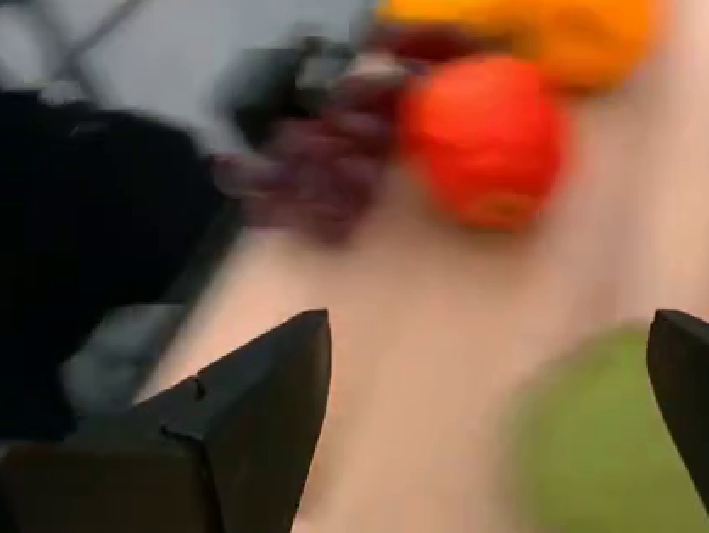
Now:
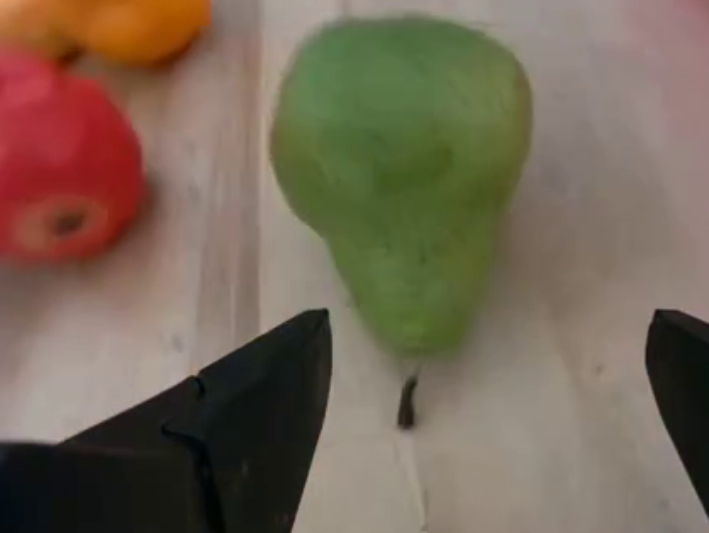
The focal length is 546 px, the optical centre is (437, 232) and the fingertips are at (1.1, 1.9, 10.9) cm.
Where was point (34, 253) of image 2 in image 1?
[466, 220]
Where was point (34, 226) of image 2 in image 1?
[483, 205]
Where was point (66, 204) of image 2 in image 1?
[508, 199]
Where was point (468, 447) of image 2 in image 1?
out of view
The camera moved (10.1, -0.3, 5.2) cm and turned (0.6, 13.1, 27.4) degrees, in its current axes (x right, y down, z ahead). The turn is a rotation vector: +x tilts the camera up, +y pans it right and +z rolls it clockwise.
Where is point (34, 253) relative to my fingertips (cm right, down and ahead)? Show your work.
Same point in image 1: (466, 220)
Lens distortion: small
Corrected for the turn = (466, 220) rotated by (-0.6, -13.1, -27.4) degrees = (337, 243)
Shift in x = 337 - 34 = 303 px
Pixels from centre = 337 - 437 = -100 px
Depth = (focal length * move right - pixels from centre * move ahead) / shift = (546 * 10.1 - (-100) * 5.2) / 303 = (5514.6 - (-520)) / 303 = 6034.6 / 303 = 19.9 cm
Right of the camera ~ -14.9 cm
Down from the camera ~ 0.8 cm
Offset = (right, down, depth) - fingertips = (-14.9, 0.8, 19.9) - (1.1, 1.9, 10.9) = (-16.0, -1.1, 9.0) cm
Between the fingers? no
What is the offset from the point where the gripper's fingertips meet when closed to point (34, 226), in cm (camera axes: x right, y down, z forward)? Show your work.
Same point in image 1: (483, 205)
Lens distortion: small
Corrected for the turn = (483, 205) rotated by (-0.6, -13.1, -27.4) degrees = (346, 222)
Shift in x = 346 - 34 = 312 px
Pixels from centre = 346 - 437 = -91 px
Depth = (focal length * move right - pixels from centre * move ahead) / shift = (546 * 10.1 - (-91) * 5.2) / 312 = (5514.6 - (-473.2)) / 312 = 5987.8 / 312 = 19.2 cm
Right of the camera = (x - centre x) * depth / focal length = (34 - 437) * 19.2 / 546 = -14.2 cm
Down from the camera = (y - centre y) * depth / focal length = (226 - 232) * 19.2 / 546 = -0.2 cm
Offset = (right, down, depth) - fingertips = (-14.2, -0.2, 19.2) - (1.1, 1.9, 10.9) = (-15.3, -2.1, 8.3) cm
Between the fingers? no
